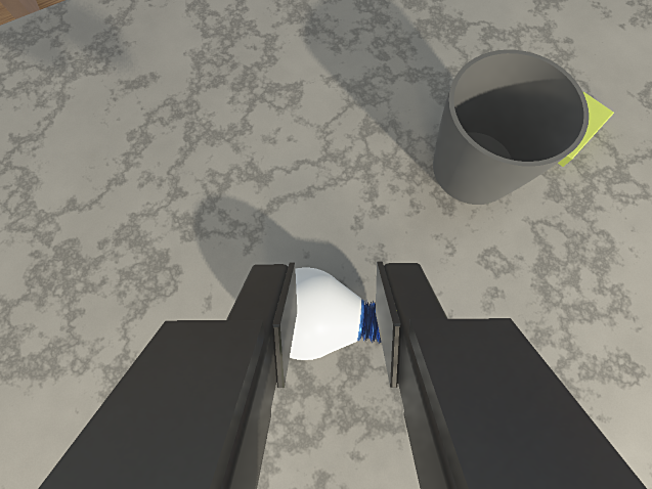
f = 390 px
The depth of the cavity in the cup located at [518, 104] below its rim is 7.1 centimetres.
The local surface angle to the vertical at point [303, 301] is 84°.
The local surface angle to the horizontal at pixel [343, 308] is 31°.
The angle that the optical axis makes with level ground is 72°.
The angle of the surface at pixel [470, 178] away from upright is 7°.
